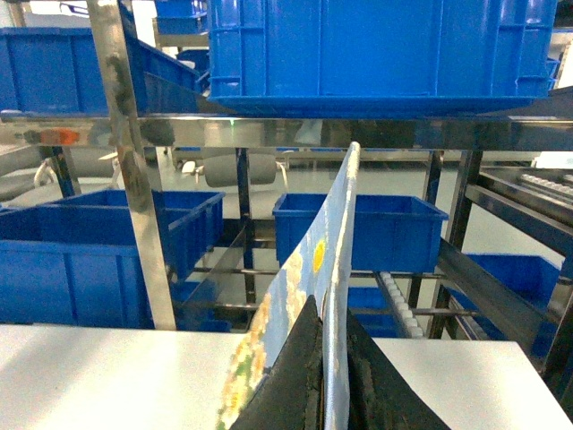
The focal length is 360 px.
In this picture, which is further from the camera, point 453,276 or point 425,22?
point 453,276

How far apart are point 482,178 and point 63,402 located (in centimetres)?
112.9

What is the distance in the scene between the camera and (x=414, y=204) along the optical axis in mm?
1135

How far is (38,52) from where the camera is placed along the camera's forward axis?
70.2 cm

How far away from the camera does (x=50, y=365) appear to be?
1.770ft

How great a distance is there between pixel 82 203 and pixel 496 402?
1.215 metres

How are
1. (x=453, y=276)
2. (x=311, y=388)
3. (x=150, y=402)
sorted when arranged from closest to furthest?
1. (x=311, y=388)
2. (x=150, y=402)
3. (x=453, y=276)

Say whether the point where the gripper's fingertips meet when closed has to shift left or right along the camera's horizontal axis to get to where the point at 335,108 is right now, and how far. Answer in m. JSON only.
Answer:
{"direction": "right", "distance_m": 0.045}

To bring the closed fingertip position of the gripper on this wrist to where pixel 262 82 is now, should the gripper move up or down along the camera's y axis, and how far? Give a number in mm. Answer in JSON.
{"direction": "up", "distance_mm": 193}

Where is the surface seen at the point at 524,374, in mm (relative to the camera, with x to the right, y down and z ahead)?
(337, 220, 520)

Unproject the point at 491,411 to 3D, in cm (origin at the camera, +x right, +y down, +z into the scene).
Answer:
(25.9, 24.6, 46.5)

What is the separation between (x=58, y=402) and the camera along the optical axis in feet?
1.583

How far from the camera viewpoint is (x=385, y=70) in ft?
1.379

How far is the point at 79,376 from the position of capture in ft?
1.707

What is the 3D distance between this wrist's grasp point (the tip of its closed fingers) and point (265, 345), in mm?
82

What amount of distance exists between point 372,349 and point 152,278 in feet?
1.740

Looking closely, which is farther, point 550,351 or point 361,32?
point 550,351

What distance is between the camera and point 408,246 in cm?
95.3

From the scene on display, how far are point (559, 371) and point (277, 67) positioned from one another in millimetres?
681

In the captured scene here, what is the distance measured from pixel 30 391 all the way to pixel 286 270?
0.544 meters

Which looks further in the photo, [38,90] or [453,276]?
[453,276]

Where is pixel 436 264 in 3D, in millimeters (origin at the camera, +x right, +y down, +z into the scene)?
(388, 113, 970)

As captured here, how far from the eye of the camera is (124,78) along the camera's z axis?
42.7 centimetres

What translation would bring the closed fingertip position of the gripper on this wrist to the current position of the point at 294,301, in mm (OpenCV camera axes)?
(-9, 8, 42)

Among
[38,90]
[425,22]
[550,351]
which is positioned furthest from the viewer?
[38,90]

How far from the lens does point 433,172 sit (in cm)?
111.9
